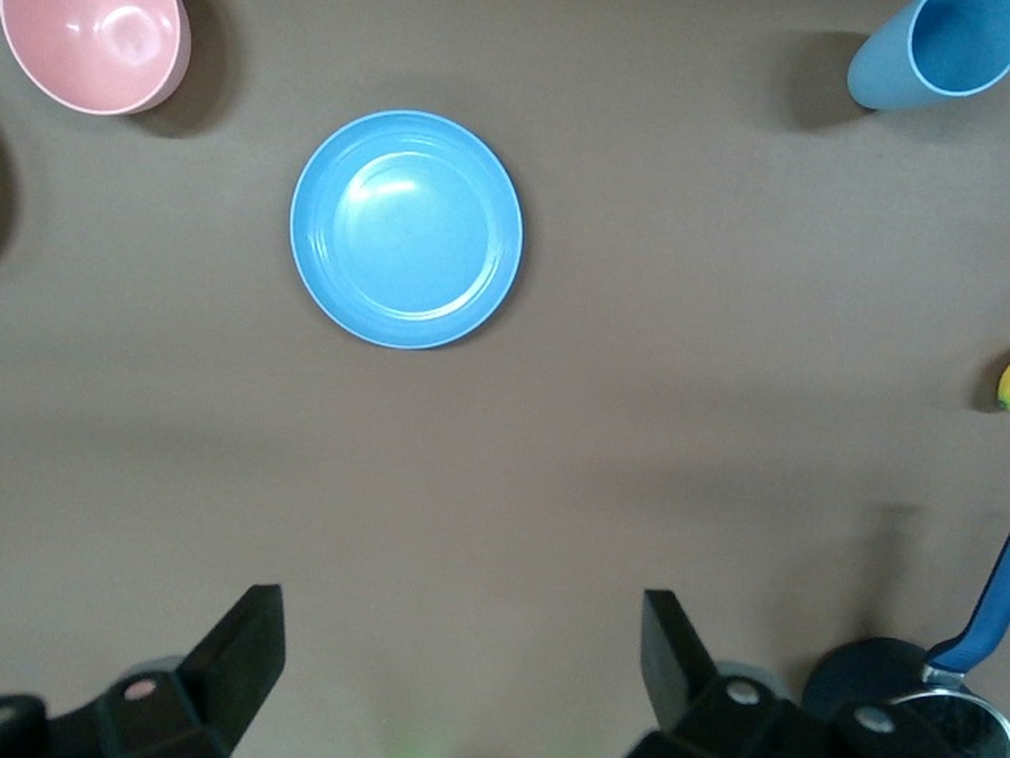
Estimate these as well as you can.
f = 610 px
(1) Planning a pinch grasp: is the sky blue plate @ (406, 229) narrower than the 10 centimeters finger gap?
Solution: No.
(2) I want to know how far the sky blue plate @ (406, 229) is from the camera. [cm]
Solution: About 53.7 centimeters.
